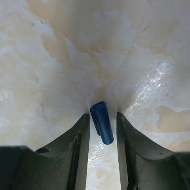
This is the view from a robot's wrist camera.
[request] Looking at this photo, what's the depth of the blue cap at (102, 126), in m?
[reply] The z-distance from the camera to the blue cap at (102, 126) is 0.147 m.
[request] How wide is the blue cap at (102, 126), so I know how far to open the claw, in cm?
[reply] The estimated width of the blue cap at (102, 126) is 1.4 cm.
